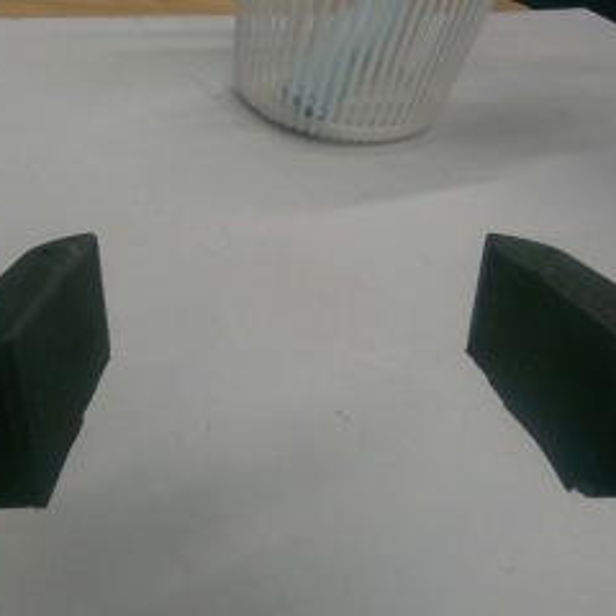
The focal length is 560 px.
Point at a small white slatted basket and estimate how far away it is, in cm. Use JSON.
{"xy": [352, 65], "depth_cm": 26.7}
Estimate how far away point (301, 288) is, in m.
0.21
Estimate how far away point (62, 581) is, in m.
0.13
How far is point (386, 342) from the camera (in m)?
0.20
